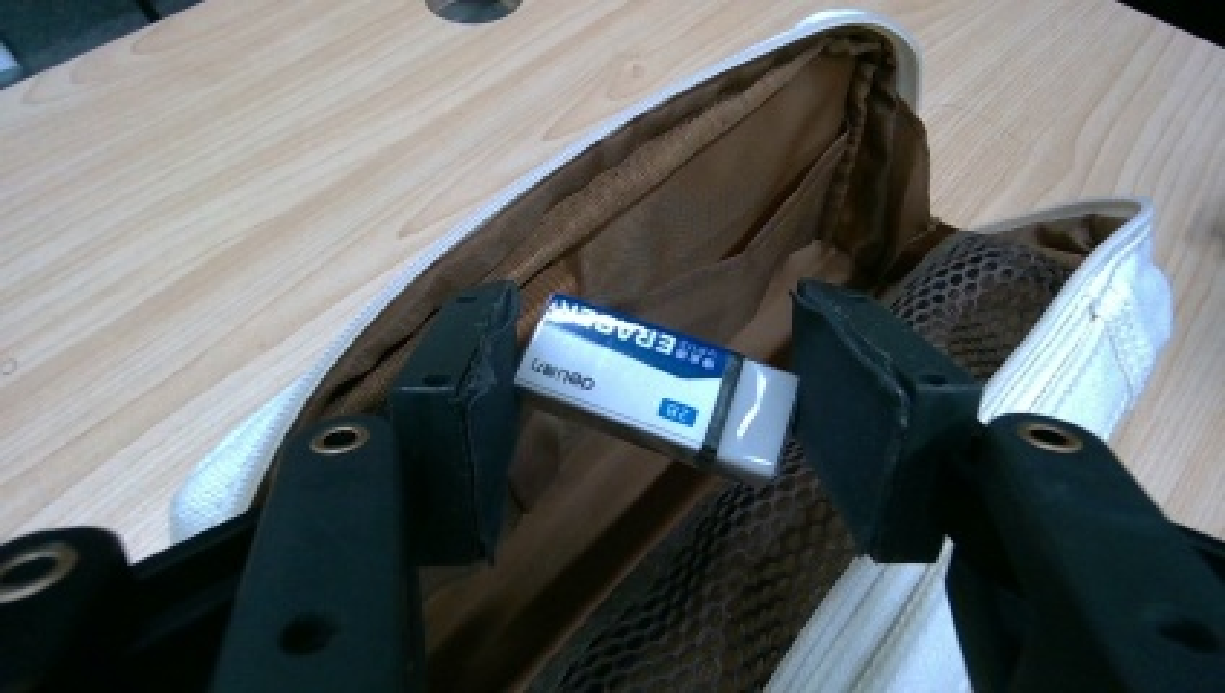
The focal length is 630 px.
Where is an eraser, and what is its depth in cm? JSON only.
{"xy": [628, 376], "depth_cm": 9.0}
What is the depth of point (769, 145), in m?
0.164
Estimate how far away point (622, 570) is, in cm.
18.0
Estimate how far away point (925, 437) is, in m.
0.075
